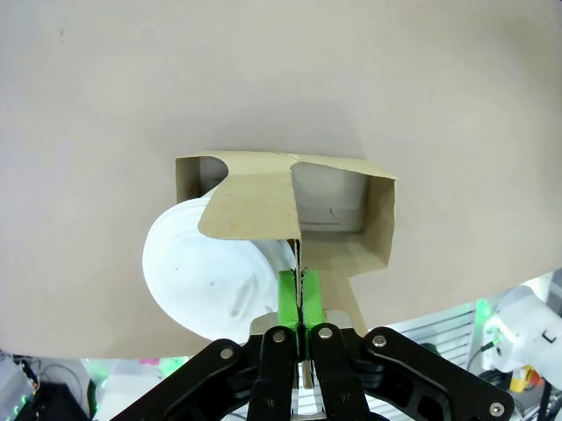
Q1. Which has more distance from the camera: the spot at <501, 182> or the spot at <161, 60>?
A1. the spot at <501, 182>

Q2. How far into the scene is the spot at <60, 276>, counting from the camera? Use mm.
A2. about 349 mm

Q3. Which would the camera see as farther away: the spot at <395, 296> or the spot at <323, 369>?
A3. the spot at <395, 296>

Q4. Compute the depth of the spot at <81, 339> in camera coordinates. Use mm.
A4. about 373 mm

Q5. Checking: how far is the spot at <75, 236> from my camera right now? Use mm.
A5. about 338 mm

